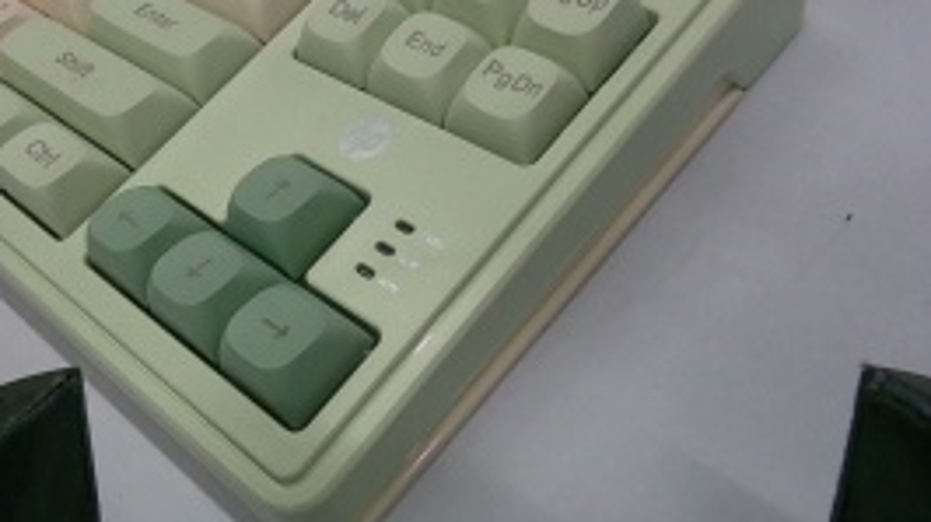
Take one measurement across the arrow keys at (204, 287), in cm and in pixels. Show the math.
Physical span: about 1.6 cm
Edge pixels: (173, 328), (236, 248)
Apparent span = sqrt((236 - 173)^2 + (328 - 248)^2) = 102 px
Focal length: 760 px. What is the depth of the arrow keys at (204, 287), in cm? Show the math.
Depth = focal length * physical span / apparent span = 760 * 1.6 / 102 = 11.9 cm
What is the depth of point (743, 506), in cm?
11.5
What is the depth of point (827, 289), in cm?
13.1
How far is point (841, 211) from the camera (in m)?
0.138
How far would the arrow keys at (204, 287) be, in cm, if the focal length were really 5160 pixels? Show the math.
Depth = focal length * physical span / apparent span = 5160 * 1.6 / 102 = 80.9 cm
